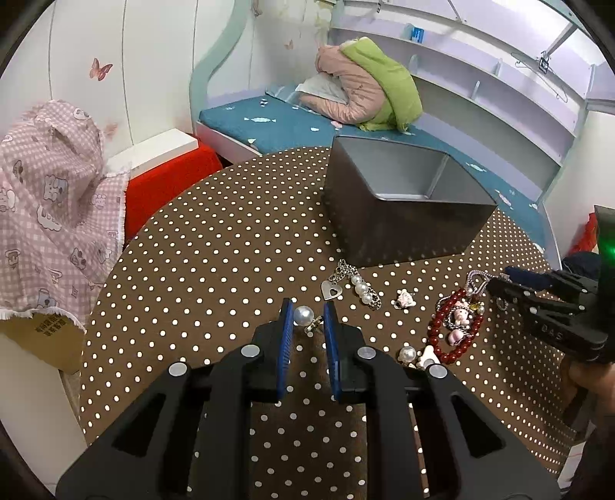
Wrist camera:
Q: Compute the depth of the surface at (286, 99) in camera coordinates. Spell it out.
A: One hundred thirty-two centimetres.
Q: Depth to the surface at (433, 274), please. Spell it out.
A: Nineteen centimetres.
Q: Distance, the surface at (163, 265) to the surface at (286, 99)? Spell it out.
A: One hundred fifty-two centimetres.
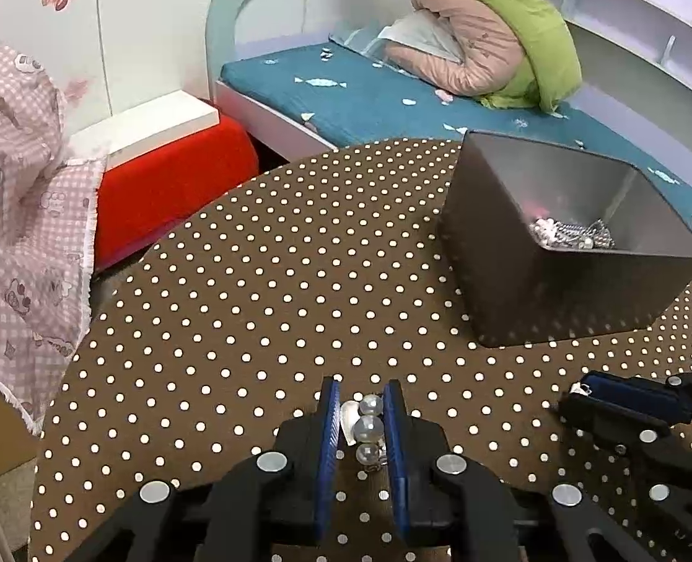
Q: Compute the depth of the surface at (610, 37) in camera coordinates. Spell it out.
A: One hundred centimetres.
Q: Depth to the surface at (606, 351), please. Spell it out.
A: Eighteen centimetres.
Q: Distance, the surface at (302, 173) to the surface at (399, 110)? Spell it out.
A: Eighty-seven centimetres.
